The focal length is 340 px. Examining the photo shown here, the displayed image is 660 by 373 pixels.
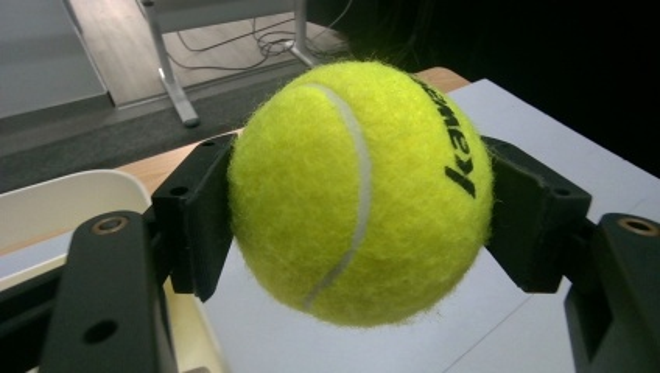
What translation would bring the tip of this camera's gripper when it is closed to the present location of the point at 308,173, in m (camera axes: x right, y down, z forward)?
(-0.009, 0.002, -0.033)

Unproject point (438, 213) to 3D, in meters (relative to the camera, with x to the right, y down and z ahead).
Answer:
(0.024, 0.006, 0.074)

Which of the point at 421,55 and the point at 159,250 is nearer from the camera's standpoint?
the point at 159,250

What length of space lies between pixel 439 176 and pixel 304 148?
30 millimetres

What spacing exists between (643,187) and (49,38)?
184.4 cm

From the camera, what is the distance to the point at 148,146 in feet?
4.648

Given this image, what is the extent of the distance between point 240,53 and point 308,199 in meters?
2.204

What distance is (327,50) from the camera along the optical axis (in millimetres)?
2098

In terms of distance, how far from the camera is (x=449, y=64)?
4.966ft

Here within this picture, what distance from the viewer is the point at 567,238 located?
0.256 feet

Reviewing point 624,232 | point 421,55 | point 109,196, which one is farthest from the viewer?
point 421,55

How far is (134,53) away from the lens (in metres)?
1.951

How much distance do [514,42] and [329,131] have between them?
1.428m

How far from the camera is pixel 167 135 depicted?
1478mm

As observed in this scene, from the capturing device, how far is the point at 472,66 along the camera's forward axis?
55.93 inches

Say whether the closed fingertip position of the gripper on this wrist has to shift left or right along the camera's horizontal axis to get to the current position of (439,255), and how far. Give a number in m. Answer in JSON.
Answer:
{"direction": "right", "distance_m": 0.020}

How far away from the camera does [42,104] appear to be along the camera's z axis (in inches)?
56.89

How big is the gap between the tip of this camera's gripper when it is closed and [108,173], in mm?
170

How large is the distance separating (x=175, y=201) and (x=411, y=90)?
0.061 metres

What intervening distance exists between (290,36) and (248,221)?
239.0 cm

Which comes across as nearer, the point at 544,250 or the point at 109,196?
the point at 544,250

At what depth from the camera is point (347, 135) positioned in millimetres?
73

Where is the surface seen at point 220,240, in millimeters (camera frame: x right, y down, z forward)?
(-30, 15, 91)

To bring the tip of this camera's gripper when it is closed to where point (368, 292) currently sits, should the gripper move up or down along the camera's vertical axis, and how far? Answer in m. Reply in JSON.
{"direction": "down", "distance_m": 0.029}

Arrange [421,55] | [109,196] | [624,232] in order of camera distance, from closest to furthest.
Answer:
[624,232] < [109,196] < [421,55]

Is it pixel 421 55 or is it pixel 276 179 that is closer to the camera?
pixel 276 179

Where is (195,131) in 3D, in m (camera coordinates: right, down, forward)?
(-0.602, -0.248, 1.510)
